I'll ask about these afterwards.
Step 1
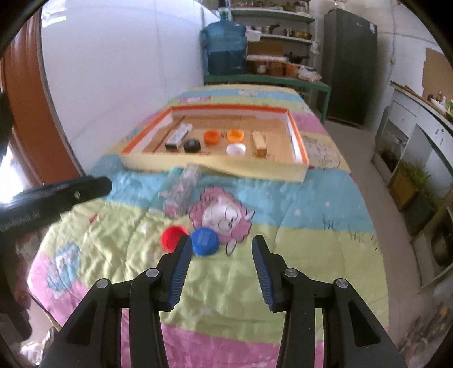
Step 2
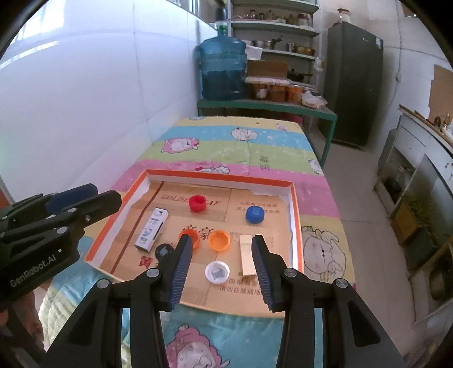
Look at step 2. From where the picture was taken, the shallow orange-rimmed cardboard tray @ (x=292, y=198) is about 28.6 cm away.
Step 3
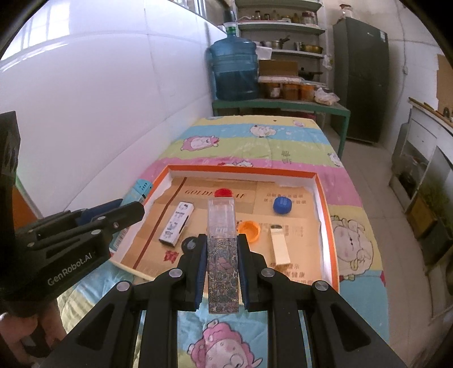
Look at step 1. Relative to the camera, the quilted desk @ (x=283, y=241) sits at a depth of 17.4 cm.
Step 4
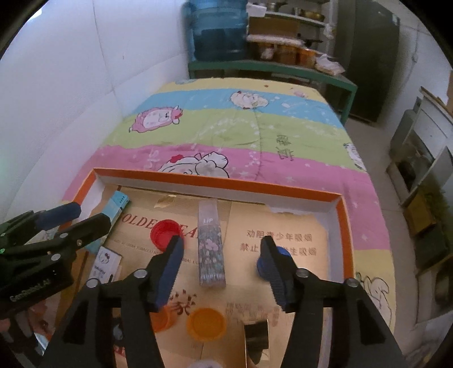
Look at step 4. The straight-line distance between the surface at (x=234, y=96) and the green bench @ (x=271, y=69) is 44.3 cm.
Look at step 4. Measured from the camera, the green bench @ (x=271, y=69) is 59.9 cm away.
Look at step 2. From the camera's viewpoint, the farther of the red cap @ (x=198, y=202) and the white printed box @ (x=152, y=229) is the red cap.
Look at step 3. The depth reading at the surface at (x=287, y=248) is 21.6 cm.
